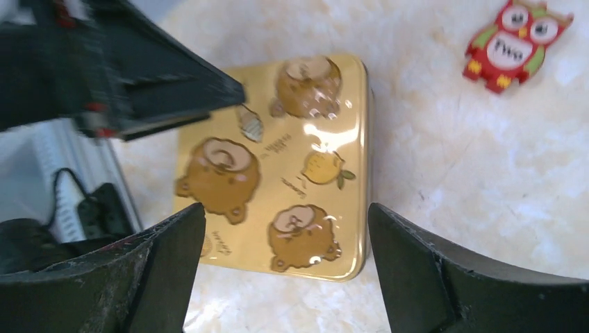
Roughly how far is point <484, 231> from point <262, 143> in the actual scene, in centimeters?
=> They're about 20.0 cm apart.
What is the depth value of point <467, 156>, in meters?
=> Somewhere near 0.258 m.
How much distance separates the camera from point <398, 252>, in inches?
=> It's about 4.2 in away.
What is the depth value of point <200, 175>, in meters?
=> Roughly 0.277 m from the viewpoint.
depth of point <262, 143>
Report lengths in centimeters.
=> 25.3 cm from the camera.
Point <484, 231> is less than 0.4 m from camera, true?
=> yes
